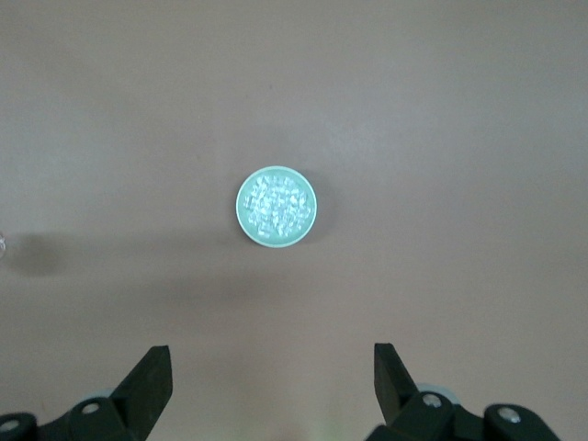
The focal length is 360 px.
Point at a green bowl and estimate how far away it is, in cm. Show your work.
Position in the image: (277, 197)
Endpoints: (276, 166), (276, 247)
Apparent size = 247 - 166 = 81 px
Actual size: about 13.8 cm
Distance = focal length * actual size / apparent size = 360 * 13.8 / 81 = 61.3 cm
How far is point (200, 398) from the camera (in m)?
0.692
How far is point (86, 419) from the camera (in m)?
0.099
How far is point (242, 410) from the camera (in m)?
0.696
